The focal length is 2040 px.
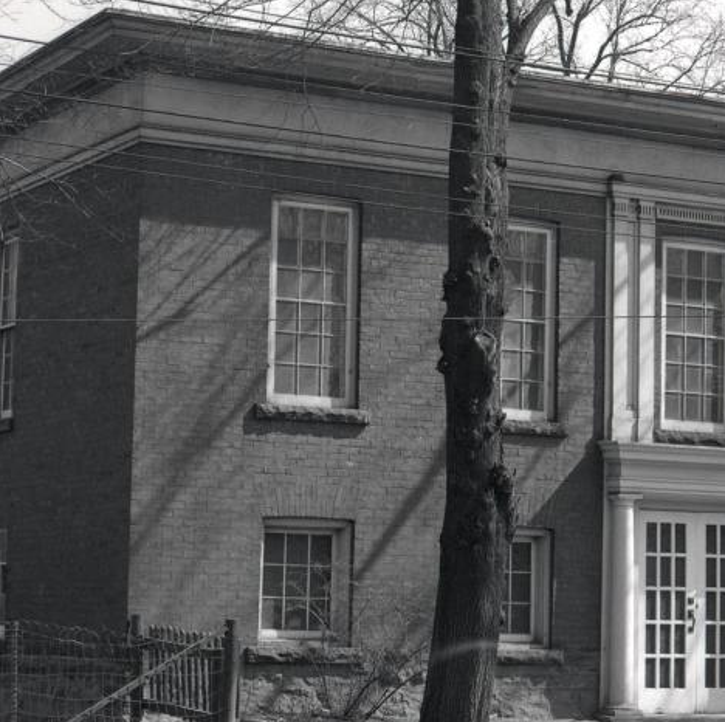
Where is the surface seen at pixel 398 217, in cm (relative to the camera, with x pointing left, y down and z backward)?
(-44, -171, -2440)

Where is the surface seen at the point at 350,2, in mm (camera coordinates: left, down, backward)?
(99, -3167, -18089)

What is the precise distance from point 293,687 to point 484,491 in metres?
6.66

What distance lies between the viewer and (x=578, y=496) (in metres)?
25.1

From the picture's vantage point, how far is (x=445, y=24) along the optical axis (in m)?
24.5

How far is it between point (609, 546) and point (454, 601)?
8128mm

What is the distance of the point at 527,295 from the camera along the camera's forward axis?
2523 centimetres

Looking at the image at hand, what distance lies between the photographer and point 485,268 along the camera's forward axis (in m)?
17.5

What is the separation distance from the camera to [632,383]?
2555 cm

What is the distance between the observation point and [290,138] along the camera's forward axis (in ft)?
77.7

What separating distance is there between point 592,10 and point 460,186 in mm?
23225

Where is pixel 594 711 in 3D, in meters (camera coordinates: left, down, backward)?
(-2.84, 4.30, -24.89)

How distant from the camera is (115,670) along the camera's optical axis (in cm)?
2201

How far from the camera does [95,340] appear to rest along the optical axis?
79.2 ft

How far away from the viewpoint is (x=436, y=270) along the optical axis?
80.9ft

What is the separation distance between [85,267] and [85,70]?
90.7 inches

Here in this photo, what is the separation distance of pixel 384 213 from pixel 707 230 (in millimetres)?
4549

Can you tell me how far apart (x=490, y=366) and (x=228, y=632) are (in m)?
5.07
